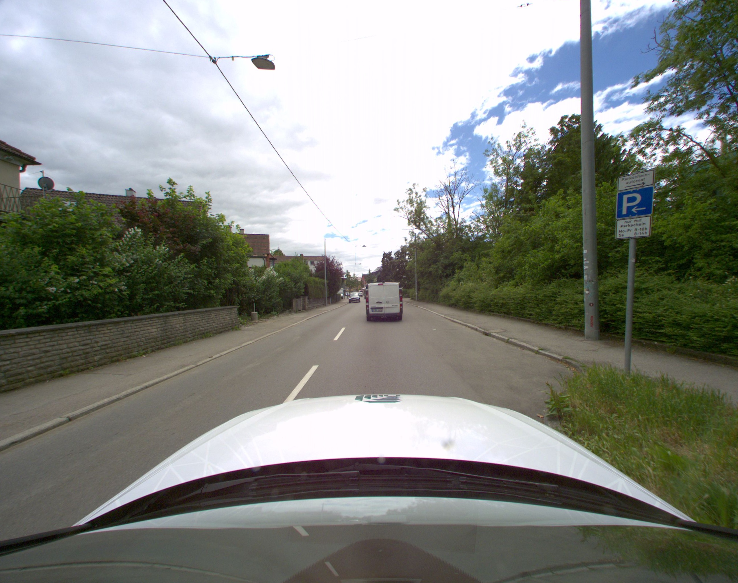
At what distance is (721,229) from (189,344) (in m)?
15.7

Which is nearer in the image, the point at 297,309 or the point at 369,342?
the point at 369,342

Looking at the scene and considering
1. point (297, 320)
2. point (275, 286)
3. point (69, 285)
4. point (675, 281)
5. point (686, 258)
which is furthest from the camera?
point (275, 286)

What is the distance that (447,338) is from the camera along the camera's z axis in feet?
29.2

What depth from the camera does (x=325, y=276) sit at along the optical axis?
125ft

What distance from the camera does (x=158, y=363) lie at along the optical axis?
21.9 feet

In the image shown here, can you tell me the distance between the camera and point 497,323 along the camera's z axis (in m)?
11.1

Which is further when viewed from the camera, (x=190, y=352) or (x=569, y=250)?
(x=569, y=250)

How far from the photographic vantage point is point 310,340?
30.3ft

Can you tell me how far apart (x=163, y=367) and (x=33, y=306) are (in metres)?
2.67

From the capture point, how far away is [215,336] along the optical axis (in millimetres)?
10158

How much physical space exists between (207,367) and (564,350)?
838 cm

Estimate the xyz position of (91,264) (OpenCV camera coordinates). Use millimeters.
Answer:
(-6982, -626, 6818)

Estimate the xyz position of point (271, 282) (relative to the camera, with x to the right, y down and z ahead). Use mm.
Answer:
(-7259, -514, 19505)

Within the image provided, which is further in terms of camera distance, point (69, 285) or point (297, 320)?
point (297, 320)

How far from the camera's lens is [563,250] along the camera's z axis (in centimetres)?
929

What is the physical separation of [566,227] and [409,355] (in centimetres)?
942

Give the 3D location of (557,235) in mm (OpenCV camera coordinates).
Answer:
(6587, -1917, 9907)

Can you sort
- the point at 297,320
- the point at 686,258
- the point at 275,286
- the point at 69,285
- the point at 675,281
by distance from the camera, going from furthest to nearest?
the point at 275,286
the point at 297,320
the point at 686,258
the point at 675,281
the point at 69,285

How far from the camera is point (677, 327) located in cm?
552

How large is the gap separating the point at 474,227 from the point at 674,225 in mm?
20018

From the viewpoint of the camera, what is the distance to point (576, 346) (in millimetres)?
6695

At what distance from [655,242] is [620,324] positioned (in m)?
3.19
